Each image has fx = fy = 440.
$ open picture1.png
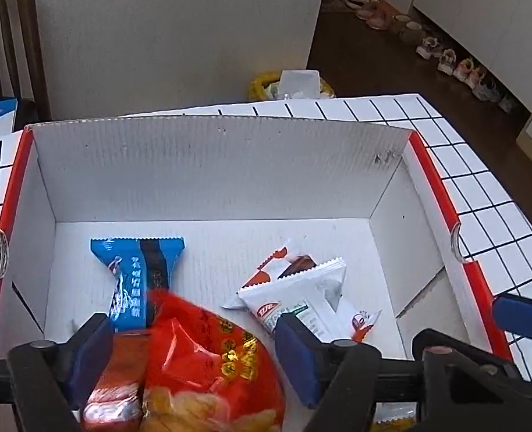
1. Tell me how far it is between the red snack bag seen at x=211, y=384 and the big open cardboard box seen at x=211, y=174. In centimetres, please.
Roughly 15.7 cm in a straight line.
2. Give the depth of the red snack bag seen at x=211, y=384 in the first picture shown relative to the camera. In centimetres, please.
Maybe 20.6 cm.
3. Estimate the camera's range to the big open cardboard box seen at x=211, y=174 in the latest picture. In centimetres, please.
It's 31.3 cm away.
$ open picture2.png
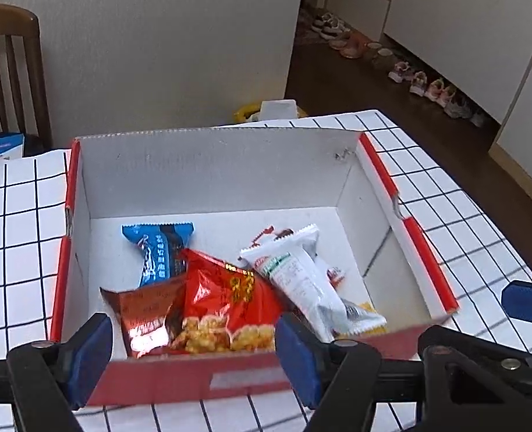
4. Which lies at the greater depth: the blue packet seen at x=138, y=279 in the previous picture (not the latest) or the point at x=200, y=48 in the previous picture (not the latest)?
The point at x=200, y=48 in the previous picture (not the latest), I'd say.
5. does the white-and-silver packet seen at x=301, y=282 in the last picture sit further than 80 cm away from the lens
no
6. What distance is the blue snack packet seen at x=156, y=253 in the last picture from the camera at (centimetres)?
The camera is 36.4 cm from the blue snack packet seen at x=156, y=253 in the last picture.
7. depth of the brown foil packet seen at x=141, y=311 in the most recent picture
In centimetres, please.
Somewhere near 30.5 cm.
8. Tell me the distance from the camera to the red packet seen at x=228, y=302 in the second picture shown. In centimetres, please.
Roughly 31.4 cm.
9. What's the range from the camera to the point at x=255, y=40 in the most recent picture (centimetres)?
Close to 125.2 cm.
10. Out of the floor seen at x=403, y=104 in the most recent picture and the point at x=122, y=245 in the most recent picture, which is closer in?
The point at x=122, y=245 in the most recent picture, it seems.
